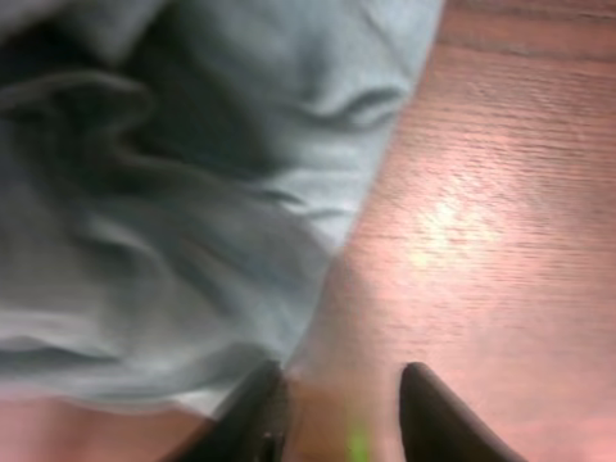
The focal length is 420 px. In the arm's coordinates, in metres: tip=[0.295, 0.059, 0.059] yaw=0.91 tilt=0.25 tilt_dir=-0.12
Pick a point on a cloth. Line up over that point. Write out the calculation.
Cloth: pixel (162, 128)
Spot straight below the gripper: (318, 223)
Error right in the picture: about -0.043 m
Error up in the picture: about 0.037 m
Picture right, in the arm's axes = (cos(yaw), sin(yaw)) = (cos(0.91), sin(0.91)) = (0.614, 0.790)
Picture up, in the arm's axes = (-sin(yaw), cos(yaw)) = (-0.790, 0.614)
Move = error right * picture right + error up * picture up = -0.043 * (0.614, 0.790) + 0.037 * (-0.790, 0.614) = (-0.056, -0.011) m
Goal = tip + move = (0.295, 0.059) + (-0.056, -0.011) = (0.239, 0.048) m
Length of the move = sqrt((-0.056)^2 + (-0.011)^2) = 0.057 m
Already lined up (within 0.02 m)? 0.057 >= 0.02, so no
